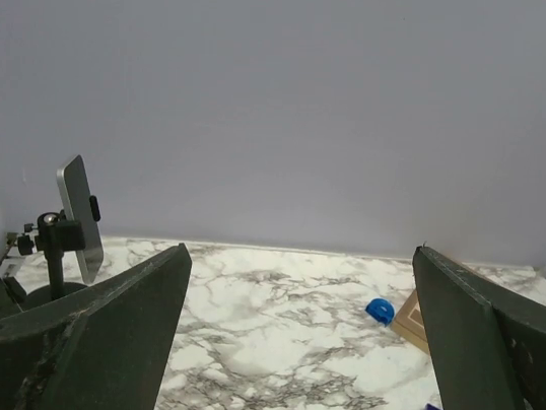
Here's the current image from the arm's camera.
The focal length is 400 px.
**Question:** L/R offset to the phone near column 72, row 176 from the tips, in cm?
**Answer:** left by 26.9

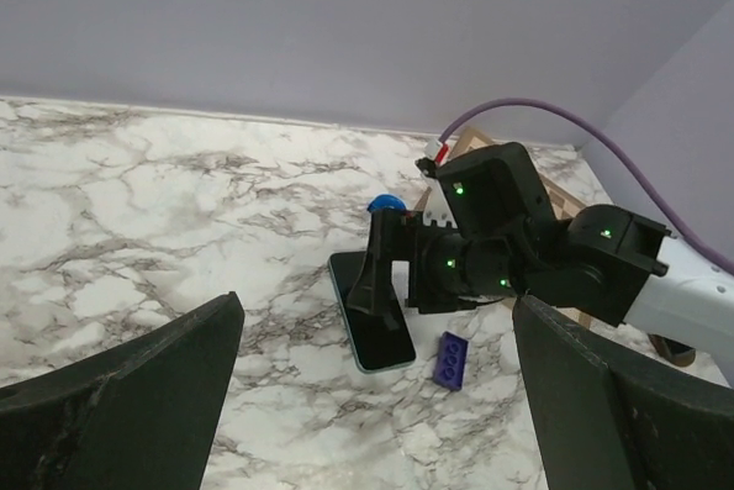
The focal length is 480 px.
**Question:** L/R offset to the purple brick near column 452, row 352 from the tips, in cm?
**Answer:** right by 7.0

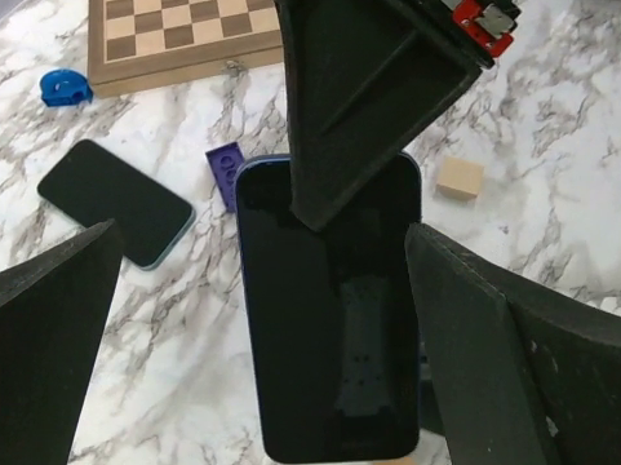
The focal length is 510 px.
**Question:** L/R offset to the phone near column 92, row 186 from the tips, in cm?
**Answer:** left by 17.0

